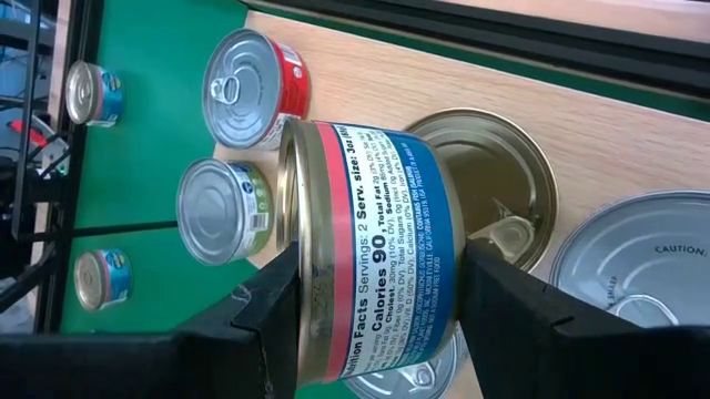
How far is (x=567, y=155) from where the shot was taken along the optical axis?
0.173 metres

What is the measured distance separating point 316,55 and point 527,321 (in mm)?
235

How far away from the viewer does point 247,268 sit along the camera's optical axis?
14.84 inches

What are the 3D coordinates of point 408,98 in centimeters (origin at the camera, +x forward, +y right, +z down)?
(21.9, 3.3, -6.1)

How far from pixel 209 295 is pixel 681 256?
41.7cm

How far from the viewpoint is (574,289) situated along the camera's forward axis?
14.8 centimetres

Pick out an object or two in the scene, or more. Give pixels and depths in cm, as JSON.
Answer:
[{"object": "blue-and-red-labelled tin", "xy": [372, 255], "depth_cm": 8.8}]

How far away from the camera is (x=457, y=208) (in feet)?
0.330

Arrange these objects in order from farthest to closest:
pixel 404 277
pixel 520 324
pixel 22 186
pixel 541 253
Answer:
pixel 22 186
pixel 541 253
pixel 404 277
pixel 520 324

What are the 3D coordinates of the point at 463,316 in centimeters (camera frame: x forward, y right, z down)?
(9.5, 2.9, 3.1)

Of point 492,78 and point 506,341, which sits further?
point 492,78

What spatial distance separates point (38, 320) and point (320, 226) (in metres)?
0.871

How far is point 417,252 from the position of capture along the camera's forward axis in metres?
0.092

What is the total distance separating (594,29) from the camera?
0.189 metres

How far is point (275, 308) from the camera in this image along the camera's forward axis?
66 millimetres

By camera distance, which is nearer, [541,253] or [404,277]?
[404,277]

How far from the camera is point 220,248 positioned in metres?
0.278

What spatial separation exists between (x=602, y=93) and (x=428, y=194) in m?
0.155
